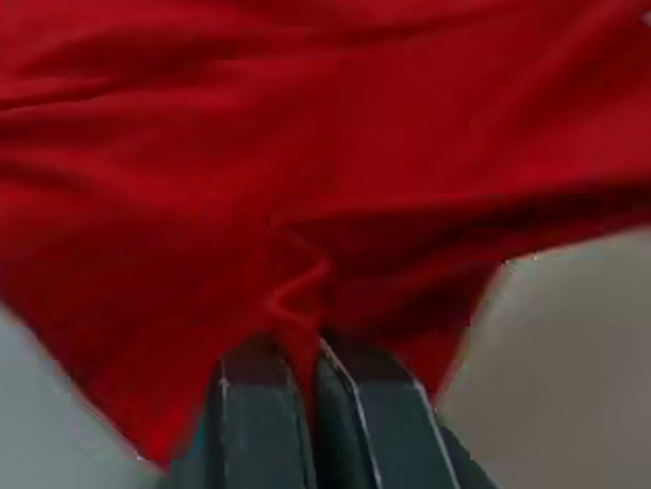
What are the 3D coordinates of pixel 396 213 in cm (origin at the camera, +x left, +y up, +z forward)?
(-0.9, 0.4, 10.8)

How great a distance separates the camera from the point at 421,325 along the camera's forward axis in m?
0.117

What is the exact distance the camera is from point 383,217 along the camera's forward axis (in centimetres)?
10.8

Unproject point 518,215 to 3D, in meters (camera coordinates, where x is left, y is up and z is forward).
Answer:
(-0.025, 0.004, 0.112)

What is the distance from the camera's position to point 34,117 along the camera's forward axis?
0.387 feet

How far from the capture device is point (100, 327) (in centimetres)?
11.5

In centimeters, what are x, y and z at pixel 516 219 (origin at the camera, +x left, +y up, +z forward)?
(-2.5, 0.3, 11.3)

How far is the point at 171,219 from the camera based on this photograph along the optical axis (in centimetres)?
11.5

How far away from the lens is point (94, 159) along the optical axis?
118 millimetres

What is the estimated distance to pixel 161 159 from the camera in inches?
4.70

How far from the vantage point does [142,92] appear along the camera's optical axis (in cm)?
12.3

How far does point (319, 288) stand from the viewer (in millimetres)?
97
